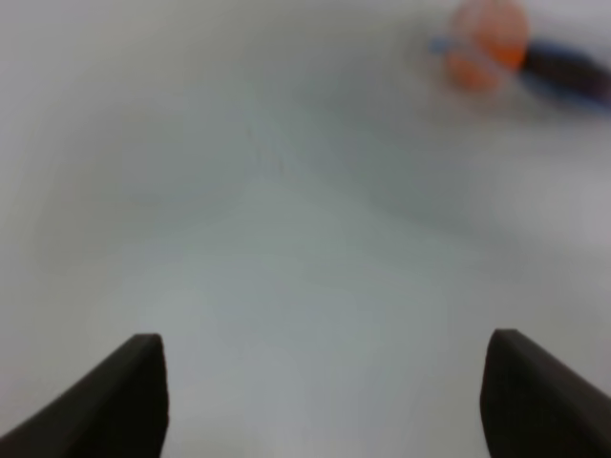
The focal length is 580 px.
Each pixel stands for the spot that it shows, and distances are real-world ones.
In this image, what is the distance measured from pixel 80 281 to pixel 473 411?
0.297 meters

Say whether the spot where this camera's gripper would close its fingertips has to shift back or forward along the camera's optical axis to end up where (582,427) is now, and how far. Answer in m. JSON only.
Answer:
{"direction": "back", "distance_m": 0.040}

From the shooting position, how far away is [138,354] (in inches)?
4.27

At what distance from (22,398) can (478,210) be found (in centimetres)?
36.7

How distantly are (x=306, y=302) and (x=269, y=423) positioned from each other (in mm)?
90

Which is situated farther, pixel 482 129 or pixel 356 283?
pixel 482 129

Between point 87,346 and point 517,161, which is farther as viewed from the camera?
point 517,161

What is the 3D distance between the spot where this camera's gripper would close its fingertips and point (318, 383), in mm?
289

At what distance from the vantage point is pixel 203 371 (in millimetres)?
404

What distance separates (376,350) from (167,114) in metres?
0.279

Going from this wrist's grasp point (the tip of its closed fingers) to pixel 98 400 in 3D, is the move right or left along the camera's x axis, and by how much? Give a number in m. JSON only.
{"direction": "left", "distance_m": 0.037}

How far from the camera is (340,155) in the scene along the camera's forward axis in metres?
0.503

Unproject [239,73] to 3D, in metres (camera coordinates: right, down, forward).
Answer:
(-0.068, -0.150, 0.548)

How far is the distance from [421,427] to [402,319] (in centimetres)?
7.7

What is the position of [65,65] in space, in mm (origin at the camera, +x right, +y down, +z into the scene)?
(-229, -156, 546)

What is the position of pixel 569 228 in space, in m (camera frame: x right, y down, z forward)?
(0.210, -0.003, 0.474)

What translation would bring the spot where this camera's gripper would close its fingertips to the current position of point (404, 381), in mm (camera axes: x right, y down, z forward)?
(62, 74, 282)

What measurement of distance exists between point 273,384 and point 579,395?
32.6 centimetres

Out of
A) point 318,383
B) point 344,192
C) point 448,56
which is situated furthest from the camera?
point 448,56

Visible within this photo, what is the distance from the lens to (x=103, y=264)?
1.452ft

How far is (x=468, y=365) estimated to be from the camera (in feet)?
1.355

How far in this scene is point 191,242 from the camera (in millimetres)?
455

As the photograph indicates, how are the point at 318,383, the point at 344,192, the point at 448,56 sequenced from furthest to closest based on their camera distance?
the point at 448,56 > the point at 344,192 > the point at 318,383

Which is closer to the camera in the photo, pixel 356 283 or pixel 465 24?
pixel 356 283

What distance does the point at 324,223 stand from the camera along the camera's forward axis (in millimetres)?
468

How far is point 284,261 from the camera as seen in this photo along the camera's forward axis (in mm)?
449

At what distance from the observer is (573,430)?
8.7 centimetres
